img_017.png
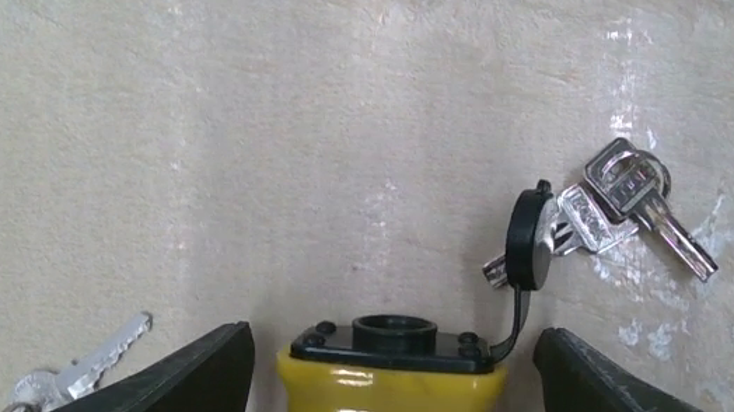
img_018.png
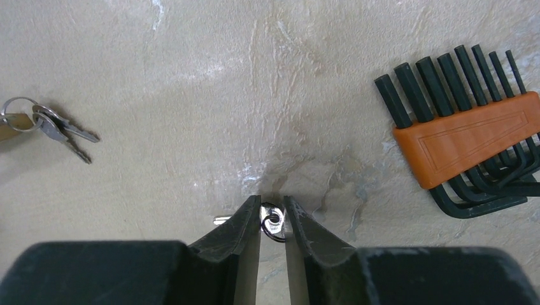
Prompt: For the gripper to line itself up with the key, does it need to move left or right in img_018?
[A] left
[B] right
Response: A

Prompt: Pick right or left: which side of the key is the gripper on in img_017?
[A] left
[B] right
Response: A

